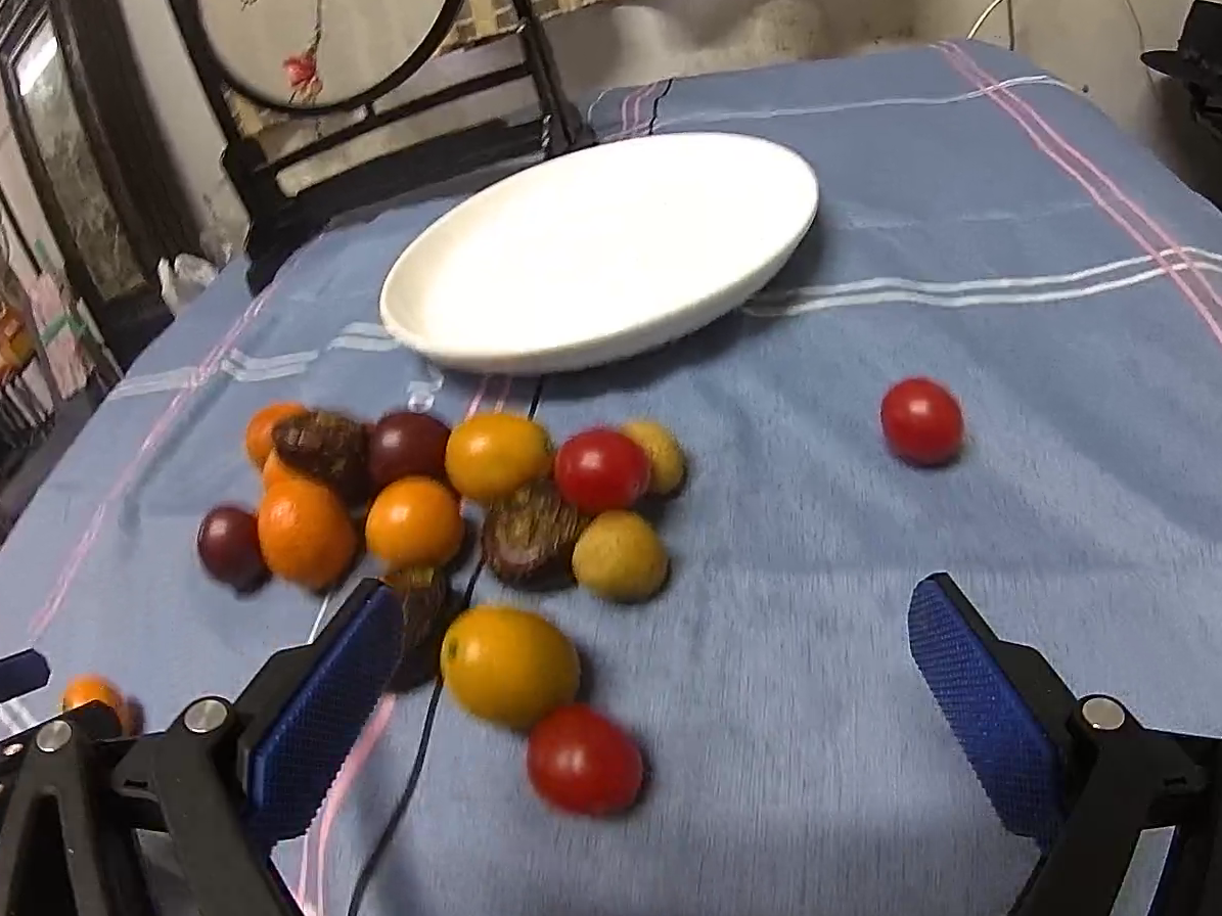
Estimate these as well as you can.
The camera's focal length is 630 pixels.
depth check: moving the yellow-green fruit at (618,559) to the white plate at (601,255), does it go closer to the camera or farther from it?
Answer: Farther
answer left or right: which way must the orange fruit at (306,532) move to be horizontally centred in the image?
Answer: Right
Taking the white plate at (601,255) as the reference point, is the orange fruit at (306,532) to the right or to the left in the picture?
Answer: Left
